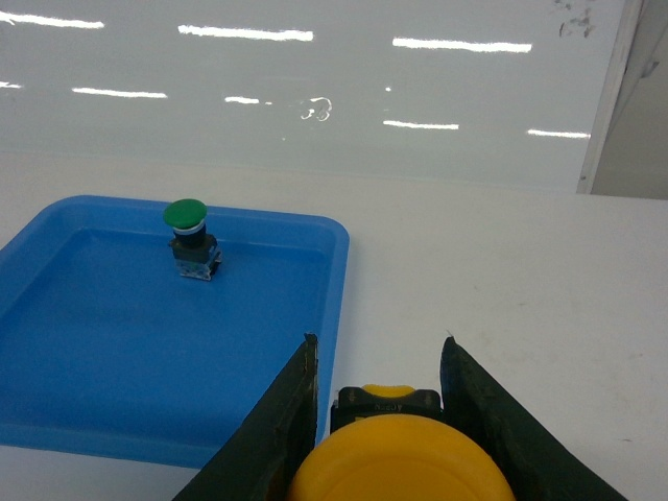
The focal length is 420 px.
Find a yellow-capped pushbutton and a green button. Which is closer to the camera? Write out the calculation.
Yellow-capped pushbutton: pixel (390, 456), depth ≈ 6.5 cm
Green button: pixel (184, 214), depth ≈ 37.4 cm
Comparison: 6.5 < 37.4
Closer: yellow-capped pushbutton
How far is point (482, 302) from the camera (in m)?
0.422
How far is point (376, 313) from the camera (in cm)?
40.2
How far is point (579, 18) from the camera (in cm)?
52.5
